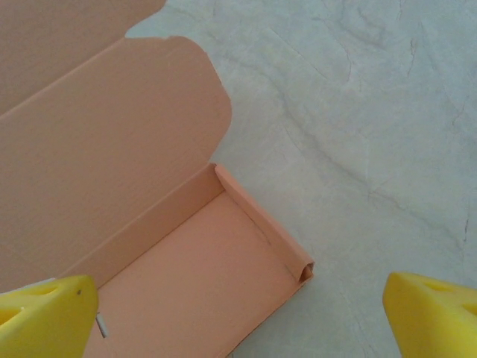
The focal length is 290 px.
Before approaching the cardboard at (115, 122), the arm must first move 0.077 metres left and 0.024 metres up.
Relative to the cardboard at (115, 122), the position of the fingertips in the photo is lower.
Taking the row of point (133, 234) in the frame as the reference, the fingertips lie below it.
